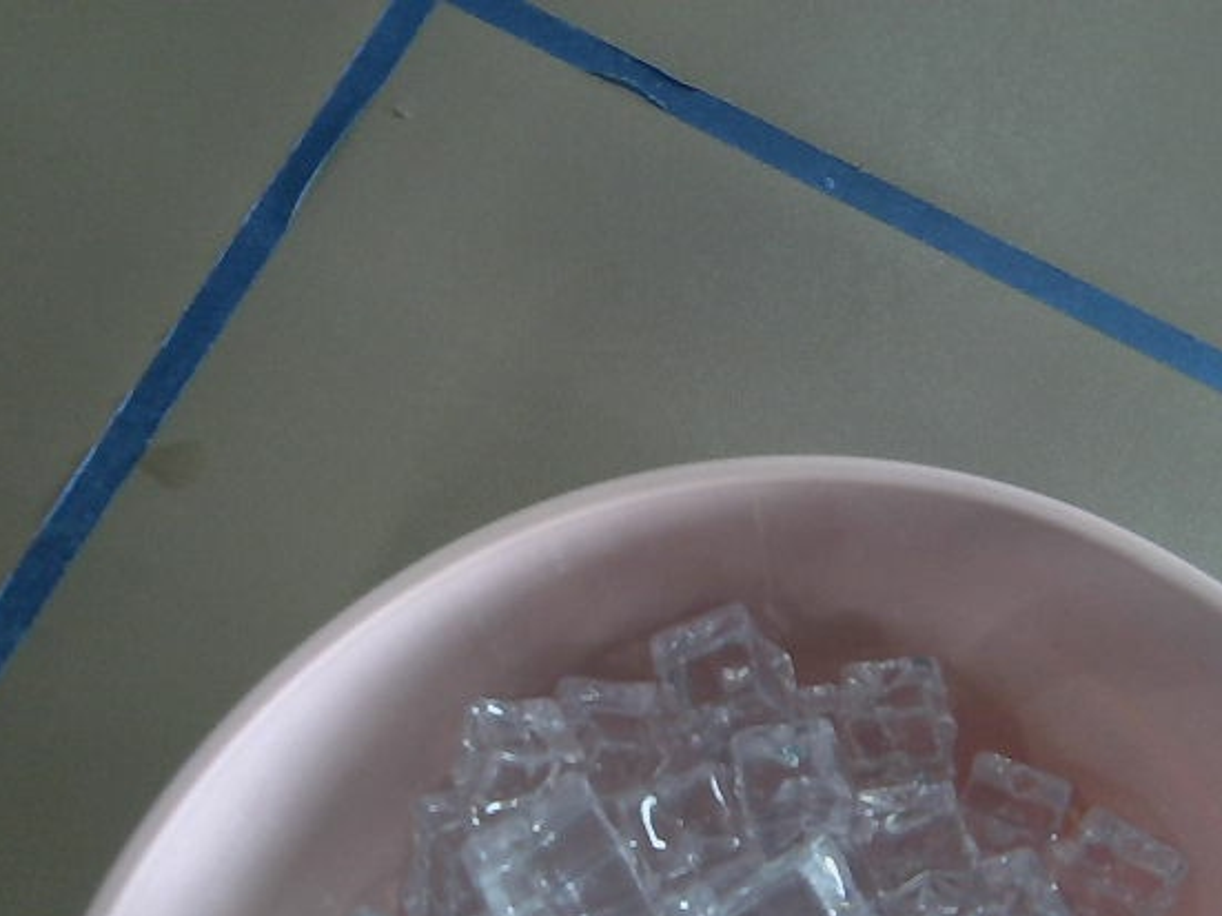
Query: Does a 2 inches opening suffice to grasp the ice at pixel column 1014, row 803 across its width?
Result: Yes.
